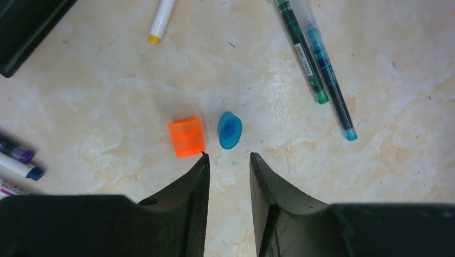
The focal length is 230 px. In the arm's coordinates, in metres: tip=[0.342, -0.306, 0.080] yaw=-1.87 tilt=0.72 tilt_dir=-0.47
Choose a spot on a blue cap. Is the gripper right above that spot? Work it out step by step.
Blue cap: at (229, 123)
Spot straight below the gripper: (225, 146)
Gap right in the picture ≈ 0.004 m
Gap up in the picture ≈ 0.017 m
Picture right, in the arm's axes = (cos(yaw), sin(yaw)) = (cos(-1.87), sin(-1.87)) = (-0.295, -0.956)
Picture up, in the arm's axes = (-sin(yaw), cos(yaw)) = (0.956, -0.295)
Move = gap right × picture right + gap up × picture up = 0.004 × (-0.295, -0.956) + 0.017 × (0.956, -0.295) = (0.015, -0.009) m
Goal = tip + move = (0.342, -0.306) + (0.015, -0.009) = (0.357, -0.315) m
Distance to move = √(0.015² + (-0.009)²) = 0.017 m
Lined up (within 0.02 m)? 0.017 < 0.02, so yes
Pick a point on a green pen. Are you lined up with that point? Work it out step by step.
Green pen: at (300, 45)
Spot straight below the gripper: (225, 146)
Gap right in the picture ≈ 0.066 m
Gap up in the picture ≈ 0.080 m
Picture right, in the arm's axes = (cos(yaw), sin(yaw)) = (cos(-1.87), sin(-1.87)) = (-0.295, -0.956)
Picture up, in the arm's axes = (-sin(yaw), cos(yaw)) = (0.956, -0.295)
Move = gap right × picture right + gap up × picture up = 0.066 × (-0.295, -0.956) + 0.080 × (0.956, -0.295) = (0.057, -0.087) m
Goal = tip + move = (0.342, -0.306) + (0.057, -0.087) = (0.399, -0.393) m
Distance to move = √(0.057² + (-0.087)²) = 0.104 m
Lined up (within 0.02 m)? 0.104 ≥ 0.02, so no
